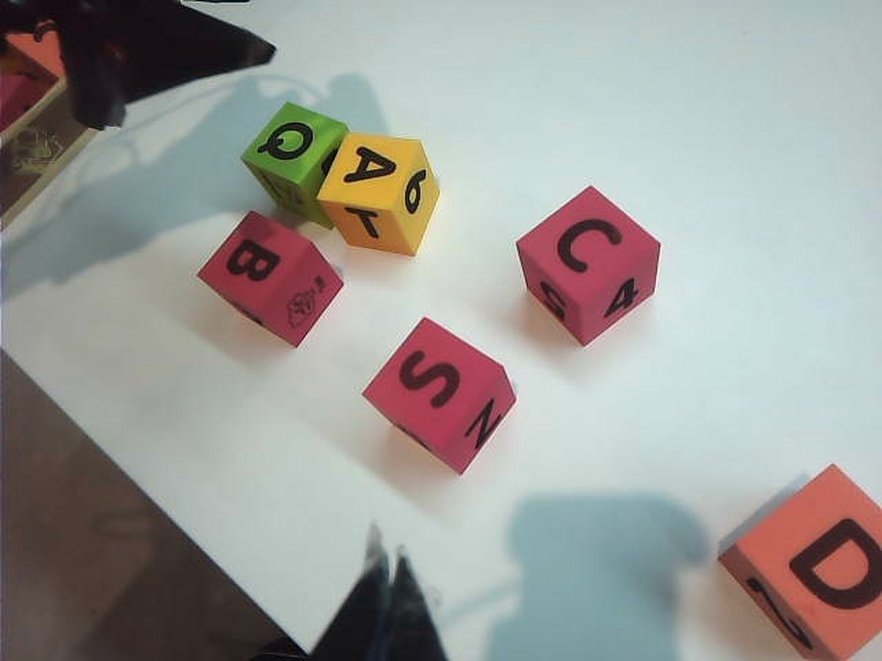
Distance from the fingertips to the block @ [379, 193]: 28.8 cm.
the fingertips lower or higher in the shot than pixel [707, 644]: Higher.
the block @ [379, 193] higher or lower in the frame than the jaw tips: Higher.
